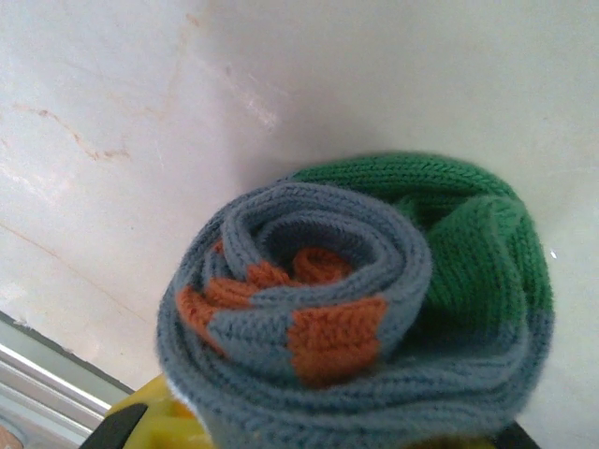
<question>Please report the distance between the lens and the surface at (19, 190).
Options: 0.175 m | 0.098 m</question>
<answer>0.098 m</answer>
<question>Of the surface at (126, 195) and the surface at (494, 169), which lies nearer to the camera?
Options: the surface at (126, 195) | the surface at (494, 169)</question>
<answer>the surface at (494, 169)</answer>
<question>Check whether the surface at (165, 242) lies at a greater depth than the surface at (241, 114).
Options: Yes | No</question>
<answer>Yes</answer>
<question>Is the distance from the camera to the surface at (531, 421) greater than the distance to the surface at (167, 366)?
Options: Yes | No</question>
<answer>Yes</answer>
<question>If you stretched a string from the surface at (126, 195) straight to the surface at (241, 114), how long would it be?
Options: 0.028 m | 0.057 m | 0.040 m</question>
<answer>0.040 m</answer>
